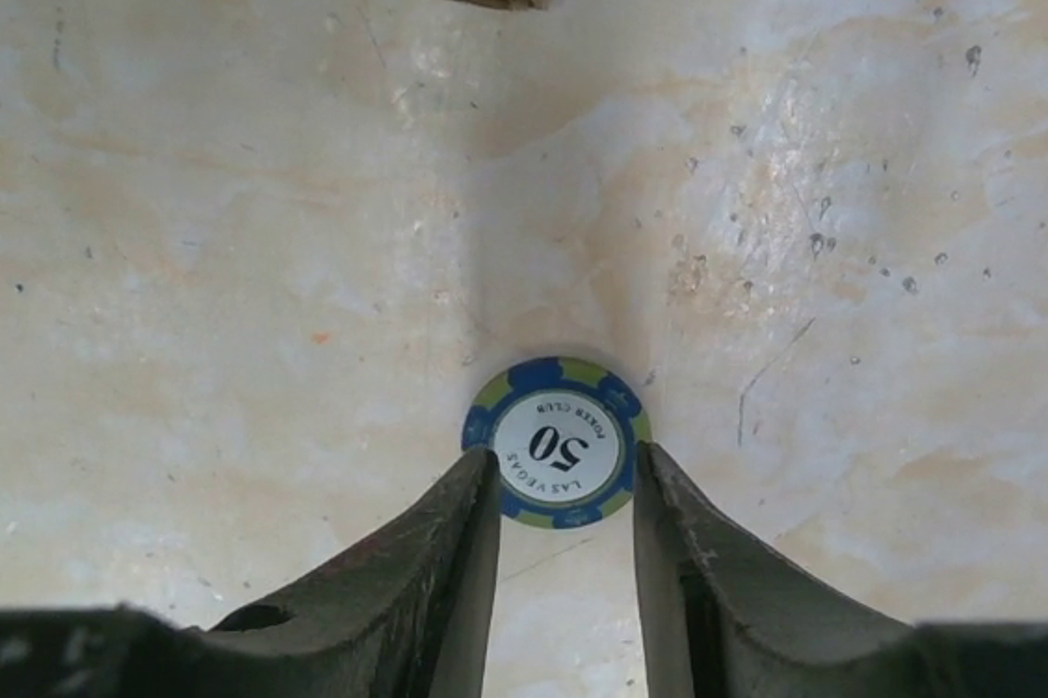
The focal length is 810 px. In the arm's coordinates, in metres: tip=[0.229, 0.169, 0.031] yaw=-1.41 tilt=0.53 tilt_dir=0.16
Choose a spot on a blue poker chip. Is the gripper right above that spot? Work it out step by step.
Blue poker chip: pixel (556, 413)
Going straight down, the gripper lands at: (567, 420)
Offset right in the image ≈ -0.003 m
Offset up in the image ≈ 0.002 m
Image right, in the arm's axes = (cos(yaw), sin(yaw)) = (cos(-1.41), sin(-1.41)) = (0.160, -0.987)
Image up, in the arm's axes = (-sin(yaw), cos(yaw)) = (0.987, 0.160)
Move = offset right × image right + offset up × image up = -0.003 × (0.160, -0.987) + 0.002 × (0.987, 0.160) = (0.001, 0.003) m
New position = tip + move = (0.229, 0.169) + (0.001, 0.003) = (0.230, 0.172) m
Length of the move = √(0.001² + 0.003²) = 0.003 m
Lined up (within 0.02 m)? 0.003 < 0.02, so yes
